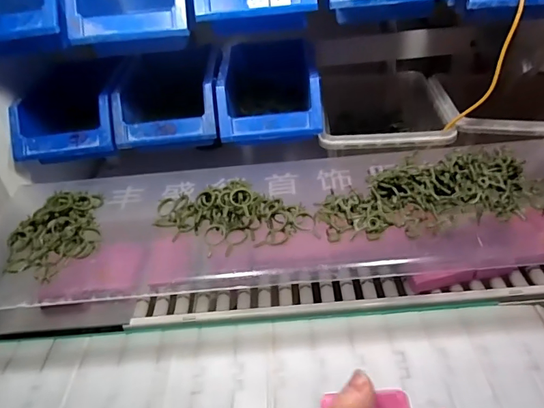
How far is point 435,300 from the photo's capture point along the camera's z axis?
448mm

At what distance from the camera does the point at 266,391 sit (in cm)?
39.5

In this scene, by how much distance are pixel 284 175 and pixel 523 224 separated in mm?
283

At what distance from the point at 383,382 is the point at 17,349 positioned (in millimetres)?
364

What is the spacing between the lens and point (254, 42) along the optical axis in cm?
59.3

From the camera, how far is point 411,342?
0.41m

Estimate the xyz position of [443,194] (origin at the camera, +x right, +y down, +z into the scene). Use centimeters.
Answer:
(16.5, -0.9, 41.1)

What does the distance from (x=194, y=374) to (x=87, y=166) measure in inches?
17.15

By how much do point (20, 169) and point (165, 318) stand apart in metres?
0.26

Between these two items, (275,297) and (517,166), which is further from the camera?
(275,297)

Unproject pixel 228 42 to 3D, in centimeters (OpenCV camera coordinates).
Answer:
(-6.1, -22.6, 58.8)

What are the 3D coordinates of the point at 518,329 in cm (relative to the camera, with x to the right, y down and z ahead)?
(23.7, 11.9, 41.5)

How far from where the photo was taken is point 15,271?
402 mm

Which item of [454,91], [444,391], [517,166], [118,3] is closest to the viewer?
[444,391]

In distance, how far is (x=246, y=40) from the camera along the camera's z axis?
0.59 m

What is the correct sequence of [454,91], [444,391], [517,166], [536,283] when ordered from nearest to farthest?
[444,391], [517,166], [536,283], [454,91]

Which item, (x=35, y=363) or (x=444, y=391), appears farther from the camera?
(x=35, y=363)

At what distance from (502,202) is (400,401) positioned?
226 millimetres

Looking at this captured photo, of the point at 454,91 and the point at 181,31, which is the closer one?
the point at 181,31

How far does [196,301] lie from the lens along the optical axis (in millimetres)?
494

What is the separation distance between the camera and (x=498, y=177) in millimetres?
416

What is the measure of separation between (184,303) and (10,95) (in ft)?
1.06

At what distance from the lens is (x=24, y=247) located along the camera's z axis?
0.42 meters
